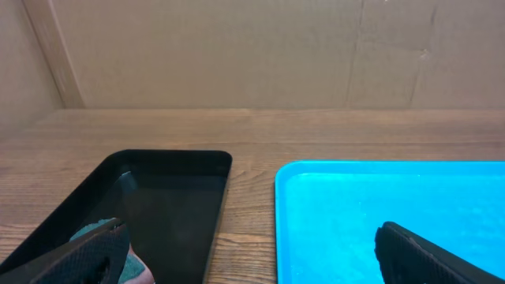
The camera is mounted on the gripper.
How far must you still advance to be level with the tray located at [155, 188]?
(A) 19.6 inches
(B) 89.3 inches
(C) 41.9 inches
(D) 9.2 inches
(D)
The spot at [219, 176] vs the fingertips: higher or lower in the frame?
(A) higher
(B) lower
(A)
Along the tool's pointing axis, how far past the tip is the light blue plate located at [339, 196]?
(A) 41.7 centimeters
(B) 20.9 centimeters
(B)
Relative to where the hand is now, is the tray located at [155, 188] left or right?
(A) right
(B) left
(B)
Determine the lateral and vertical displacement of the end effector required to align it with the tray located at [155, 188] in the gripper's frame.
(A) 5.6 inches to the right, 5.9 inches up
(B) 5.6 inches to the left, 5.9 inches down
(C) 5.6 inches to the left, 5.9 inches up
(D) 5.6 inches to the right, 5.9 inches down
(B)
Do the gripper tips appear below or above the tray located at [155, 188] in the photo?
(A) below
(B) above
(A)
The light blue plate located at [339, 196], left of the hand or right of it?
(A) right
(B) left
(A)
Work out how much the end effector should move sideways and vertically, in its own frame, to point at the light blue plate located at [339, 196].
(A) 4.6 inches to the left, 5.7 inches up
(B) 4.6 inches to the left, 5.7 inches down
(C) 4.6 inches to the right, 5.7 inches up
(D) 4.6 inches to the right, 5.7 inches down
(D)
